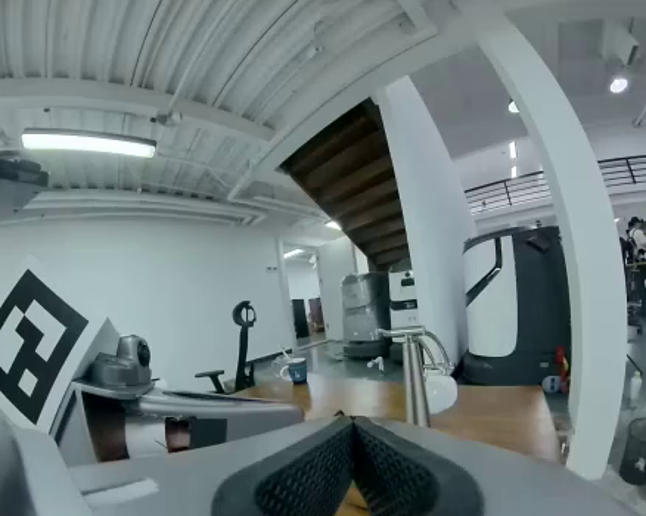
[request] Is the lamp located at x=415, y=373 further away from the camera than the point at x=359, y=177?
[reply] No
[request] how far away is the point at x=508, y=254 from the lamp located at x=415, y=373
(Unit: feet)
[reply] Roughly 4.3 feet in a straight line.
[request] Give me the range from the camera to the point at x=326, y=297. (Unit: feet)
[reply] About 13.9 feet from the camera.
[request] Give the depth of the point at x=508, y=254 relative to the camera. (Unit: feet)
[reply] About 3.5 feet.
[request] What's the distance from my viewpoint to the point at x=403, y=142? (Unit: feet)
[reply] About 4.9 feet.
[request] Out of the point at x=185, y=385 and the point at x=494, y=269, which is closer in?
[reply] Closer: the point at x=494, y=269
